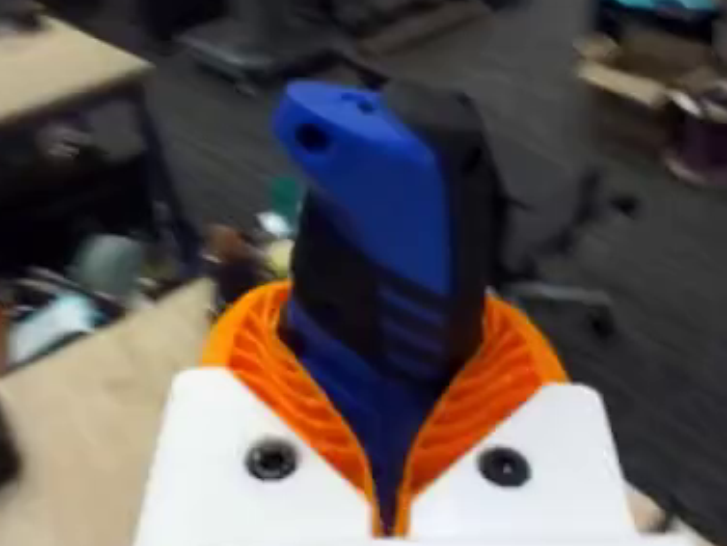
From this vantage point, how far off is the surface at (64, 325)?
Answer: 1.118 m.
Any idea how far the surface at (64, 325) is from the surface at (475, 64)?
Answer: 3.989 m.
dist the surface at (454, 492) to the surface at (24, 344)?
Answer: 1.104 m.
